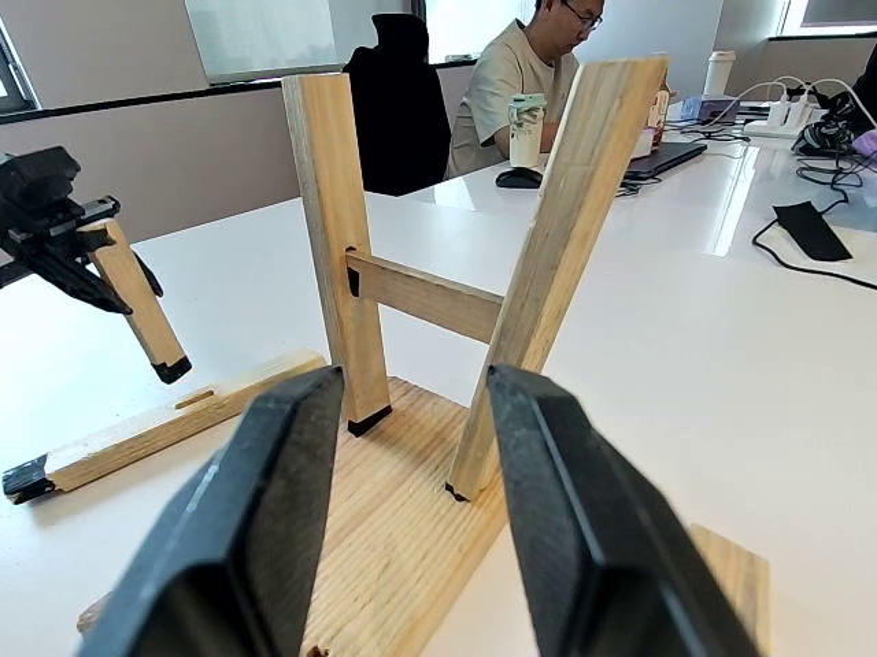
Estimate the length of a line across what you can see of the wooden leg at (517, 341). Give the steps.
Actual size ≈ 19.8 cm
Edge pixels: (458, 497), (626, 60)
Size in the image = sqrt((626 - 458)^2 + (497 - 60)^2) = 468 px
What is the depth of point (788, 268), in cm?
47.9
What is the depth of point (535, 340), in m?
0.171
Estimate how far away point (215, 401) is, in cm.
32.5
